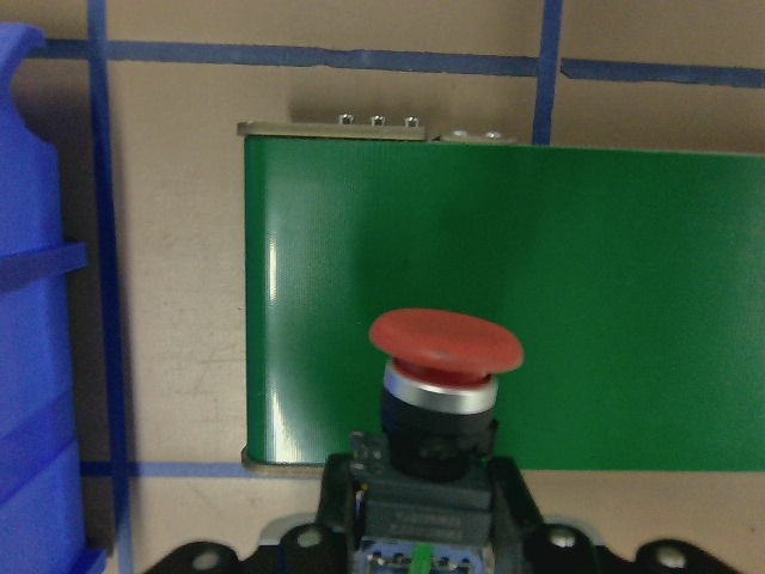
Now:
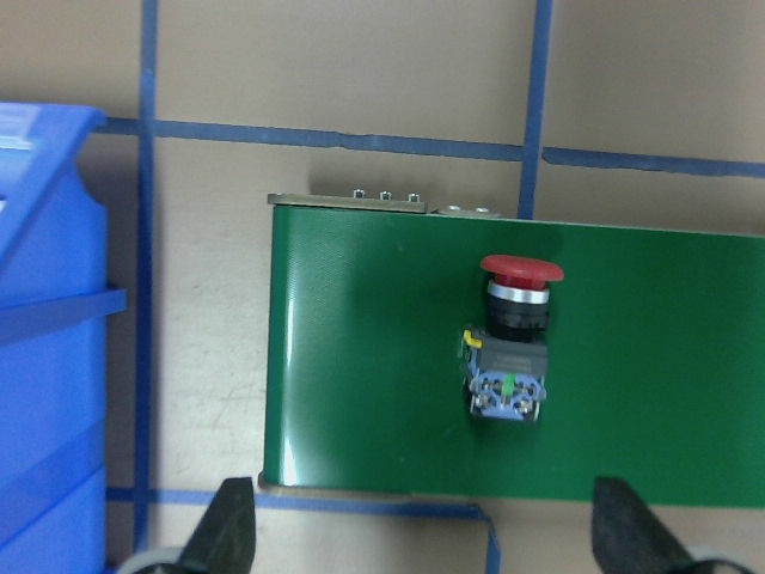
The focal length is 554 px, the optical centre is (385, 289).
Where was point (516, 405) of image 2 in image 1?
moved
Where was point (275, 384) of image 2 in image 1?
[255, 345]
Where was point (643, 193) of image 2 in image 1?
[680, 112]
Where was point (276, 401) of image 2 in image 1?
[257, 364]
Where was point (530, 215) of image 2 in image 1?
[546, 138]
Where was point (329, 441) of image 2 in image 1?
[320, 409]
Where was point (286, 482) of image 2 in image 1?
[271, 460]
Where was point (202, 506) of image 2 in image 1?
[187, 479]
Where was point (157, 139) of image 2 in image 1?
[110, 63]
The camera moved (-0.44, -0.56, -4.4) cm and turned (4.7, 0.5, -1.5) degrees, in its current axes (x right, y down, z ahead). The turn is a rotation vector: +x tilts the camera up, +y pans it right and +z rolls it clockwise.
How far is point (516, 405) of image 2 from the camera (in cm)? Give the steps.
Match in image 1: it moved, so can't triangulate
Depth ~ 27.7 cm
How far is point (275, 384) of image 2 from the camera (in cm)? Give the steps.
Match in image 1: (255, 345)
Lens distortion: small
Without the rotation = (255, 345) rotated by (-4.7, -0.5, 1.5) degrees = (246, 388)
Shift in x = 246 - 275 = -29 px
Pixels from centre = 246 - 385 = -139 px
Depth = (focal length * move right - pixels from centre * move ahead) / shift = (554 * (-0.44) - (-139) * (-4.4)) / (-29) = (-243.76 - 611.6) / (-29) = -855.36 / (-29) = 29.5 cm
